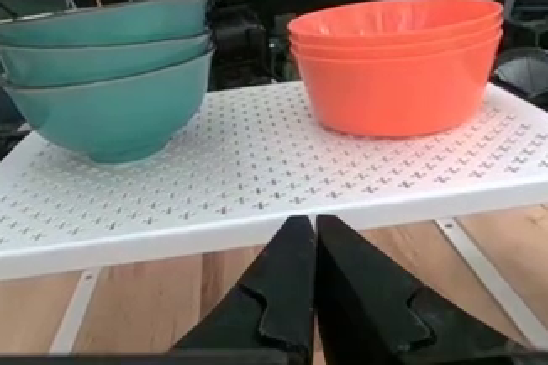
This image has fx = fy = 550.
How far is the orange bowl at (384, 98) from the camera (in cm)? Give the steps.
Real span ≈ 9.8 cm
Opposite edges: (309, 97), (485, 84)
Span in pixels = sqrt((485 - 309)^2 + (97 - 84)^2) = 176 px
Depth = focal length * real span / span in pixels = 550 * 9.8 / 176 = 30.6 cm
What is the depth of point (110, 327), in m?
0.397
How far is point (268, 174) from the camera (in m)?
0.278
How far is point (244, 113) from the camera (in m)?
0.389
